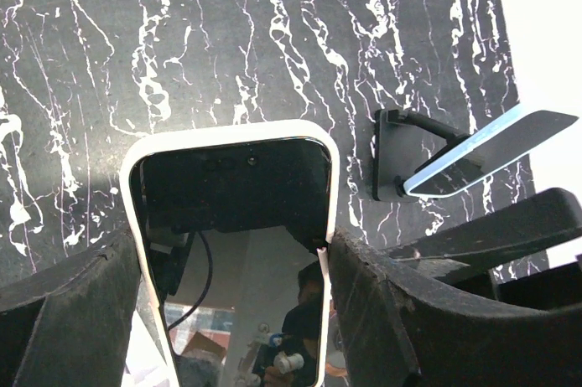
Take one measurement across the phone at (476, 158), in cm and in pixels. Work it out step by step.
True size ≈ 14.9 cm
Edge pixels: (419, 197), (550, 110)
Apparent size = √((550 − 419)² + (197 − 110)²) = 157 px
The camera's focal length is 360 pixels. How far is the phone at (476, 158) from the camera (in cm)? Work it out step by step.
Distance from the camera = focal length × true size ÷ apparent size = 360 × 14.9 ÷ 157 = 34.2 cm
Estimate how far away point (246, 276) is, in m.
0.149
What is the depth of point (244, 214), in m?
0.136
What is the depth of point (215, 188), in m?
0.130
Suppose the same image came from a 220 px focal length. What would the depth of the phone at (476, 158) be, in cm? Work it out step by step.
Distance from the camera = focal length × true size ÷ apparent size = 220 × 14.9 ÷ 157 = 20.9 cm
